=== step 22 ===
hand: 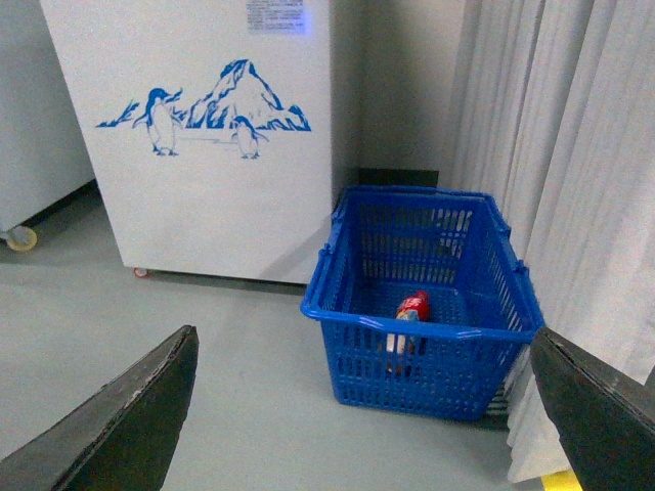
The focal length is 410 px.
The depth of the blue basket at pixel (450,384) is 63 centimetres.
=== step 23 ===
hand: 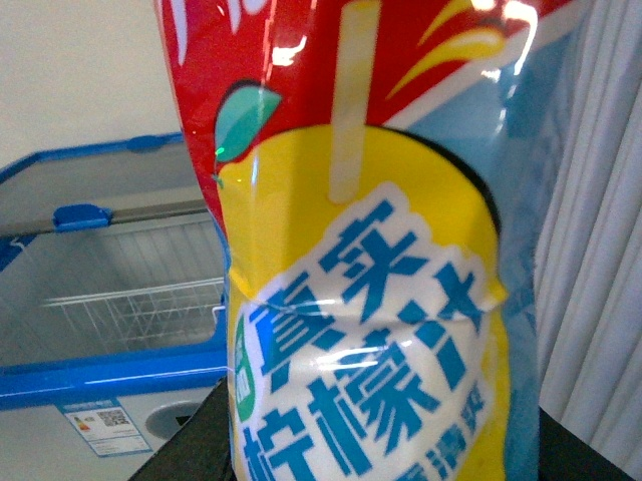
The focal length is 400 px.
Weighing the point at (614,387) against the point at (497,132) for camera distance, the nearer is the point at (497,132).
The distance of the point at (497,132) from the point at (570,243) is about 46 centimetres.
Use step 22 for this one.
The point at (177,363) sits 9 centimetres from the camera.
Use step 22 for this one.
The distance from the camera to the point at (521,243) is 65 centimetres.
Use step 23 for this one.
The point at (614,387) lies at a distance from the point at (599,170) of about 23 centimetres.
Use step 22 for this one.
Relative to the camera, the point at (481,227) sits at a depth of 83 centimetres.
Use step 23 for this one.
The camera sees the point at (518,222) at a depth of 6 centimetres.
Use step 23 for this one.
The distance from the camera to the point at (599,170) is 38 centimetres.
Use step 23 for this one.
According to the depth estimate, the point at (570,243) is 44 centimetres from the camera.
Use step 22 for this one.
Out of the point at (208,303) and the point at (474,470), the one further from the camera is the point at (208,303).
